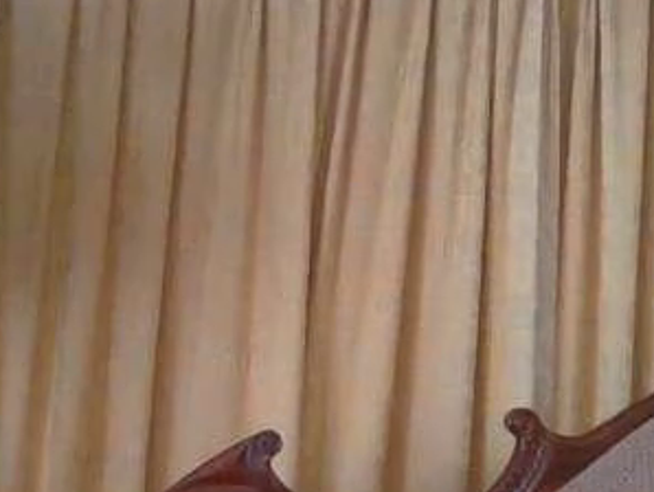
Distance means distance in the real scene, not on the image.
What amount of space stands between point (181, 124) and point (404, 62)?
65.4 cm

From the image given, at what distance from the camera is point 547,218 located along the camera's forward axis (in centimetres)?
245.8

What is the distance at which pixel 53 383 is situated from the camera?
232.4 centimetres

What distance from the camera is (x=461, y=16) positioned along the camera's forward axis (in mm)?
2535

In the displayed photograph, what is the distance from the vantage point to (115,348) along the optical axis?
235.4 centimetres

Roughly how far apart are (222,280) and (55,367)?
51.5 cm

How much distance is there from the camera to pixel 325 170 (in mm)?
2439

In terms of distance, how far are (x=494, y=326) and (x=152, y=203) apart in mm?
1008

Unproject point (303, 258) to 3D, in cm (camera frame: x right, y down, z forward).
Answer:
(-6.5, 3.6, 237.6)

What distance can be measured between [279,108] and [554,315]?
0.96 metres

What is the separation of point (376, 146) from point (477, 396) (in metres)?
0.76

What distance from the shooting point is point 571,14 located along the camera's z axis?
258.2 centimetres

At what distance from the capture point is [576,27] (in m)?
2.58

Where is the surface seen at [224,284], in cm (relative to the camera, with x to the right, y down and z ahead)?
(-28.5, 10.9, 239.8)

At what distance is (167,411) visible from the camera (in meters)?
2.35

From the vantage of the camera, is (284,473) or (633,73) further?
(633,73)

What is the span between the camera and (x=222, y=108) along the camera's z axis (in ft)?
8.05

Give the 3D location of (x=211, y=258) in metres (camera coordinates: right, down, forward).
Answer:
(-0.321, 0.036, 2.402)

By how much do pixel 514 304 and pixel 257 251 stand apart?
723 mm
